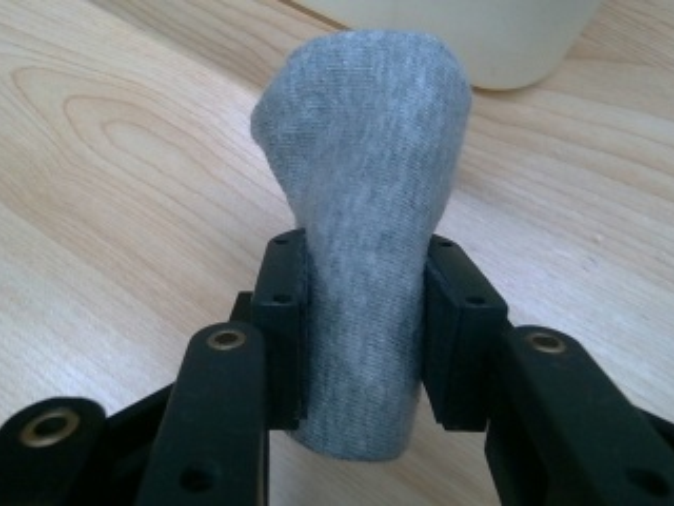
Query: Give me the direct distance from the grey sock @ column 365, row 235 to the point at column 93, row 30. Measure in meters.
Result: 0.18 metres
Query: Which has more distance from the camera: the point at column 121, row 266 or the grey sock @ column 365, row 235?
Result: the point at column 121, row 266
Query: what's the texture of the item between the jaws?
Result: fine ribbed knit, heathered
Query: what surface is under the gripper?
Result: light wood-grain surface
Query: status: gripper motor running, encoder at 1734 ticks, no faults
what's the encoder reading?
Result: 1734 ticks
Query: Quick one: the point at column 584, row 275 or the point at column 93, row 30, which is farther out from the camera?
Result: the point at column 93, row 30
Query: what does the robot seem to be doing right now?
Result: It seems to be gripping a rolled or folded grey sock to pick it up or put it down.
